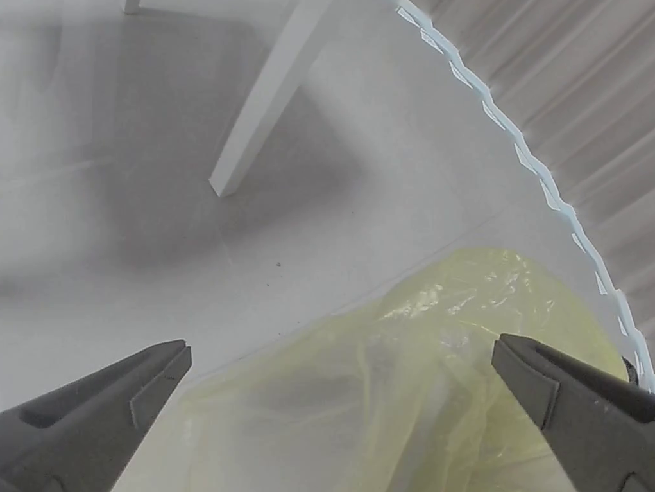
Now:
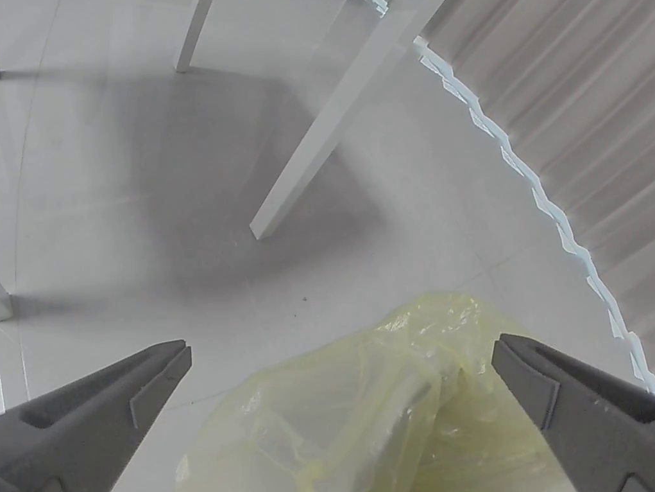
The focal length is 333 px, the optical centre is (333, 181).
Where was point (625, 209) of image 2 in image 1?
[611, 164]
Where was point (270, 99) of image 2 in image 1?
[234, 42]
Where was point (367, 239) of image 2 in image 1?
[347, 193]
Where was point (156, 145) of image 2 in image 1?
[99, 94]
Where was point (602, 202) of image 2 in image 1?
[587, 156]
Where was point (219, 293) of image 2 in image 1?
[175, 262]
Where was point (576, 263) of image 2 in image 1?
[561, 220]
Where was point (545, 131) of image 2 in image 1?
[528, 84]
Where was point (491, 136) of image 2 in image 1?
[472, 89]
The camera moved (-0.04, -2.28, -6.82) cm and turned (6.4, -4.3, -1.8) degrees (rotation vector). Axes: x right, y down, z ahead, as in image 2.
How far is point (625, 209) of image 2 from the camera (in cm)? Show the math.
In image 1: (611, 164)
Lens distortion: too large to triangulate
Depth: about 92.0 cm
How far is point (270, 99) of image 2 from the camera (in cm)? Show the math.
In image 1: (234, 42)
Lens distortion: too large to triangulate
Depth: about 68.0 cm
